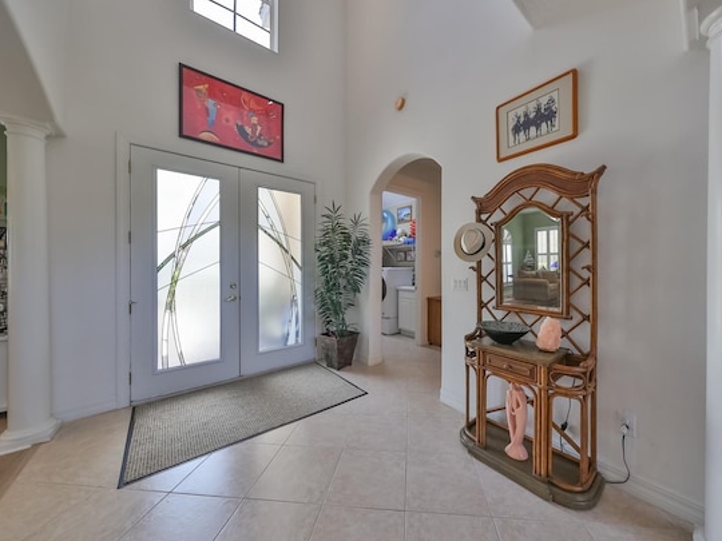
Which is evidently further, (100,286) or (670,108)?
(100,286)

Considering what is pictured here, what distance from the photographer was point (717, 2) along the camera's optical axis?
1015 mm

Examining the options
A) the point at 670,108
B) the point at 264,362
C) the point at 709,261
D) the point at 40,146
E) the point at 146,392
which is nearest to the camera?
the point at 709,261

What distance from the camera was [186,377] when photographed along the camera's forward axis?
3.03 m

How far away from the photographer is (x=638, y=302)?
1.46m

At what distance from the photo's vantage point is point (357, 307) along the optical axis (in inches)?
150

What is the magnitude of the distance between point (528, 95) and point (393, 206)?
175 inches

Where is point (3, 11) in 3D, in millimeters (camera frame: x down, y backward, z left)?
(-1259, -1589, 1710)

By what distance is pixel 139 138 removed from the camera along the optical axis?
2.81 m

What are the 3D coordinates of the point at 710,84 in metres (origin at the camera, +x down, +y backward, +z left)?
(-0.78, -1.08, -1.47)

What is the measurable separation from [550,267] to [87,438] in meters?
3.38

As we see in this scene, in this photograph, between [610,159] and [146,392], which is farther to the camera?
[146,392]

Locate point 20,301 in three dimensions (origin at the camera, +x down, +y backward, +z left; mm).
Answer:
(204, -2249, 2276)

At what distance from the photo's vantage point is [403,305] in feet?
17.5

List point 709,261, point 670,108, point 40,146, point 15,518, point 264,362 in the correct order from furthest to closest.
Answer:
point 264,362 → point 40,146 → point 15,518 → point 670,108 → point 709,261

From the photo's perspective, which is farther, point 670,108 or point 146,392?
point 146,392

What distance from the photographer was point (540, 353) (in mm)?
1610

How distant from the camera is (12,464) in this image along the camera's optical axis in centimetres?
205

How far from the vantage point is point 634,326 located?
4.86 feet

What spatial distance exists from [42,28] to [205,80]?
121 cm

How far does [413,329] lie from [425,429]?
2.93m

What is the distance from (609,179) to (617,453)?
1.57 m

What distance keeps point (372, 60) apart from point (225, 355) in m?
3.76
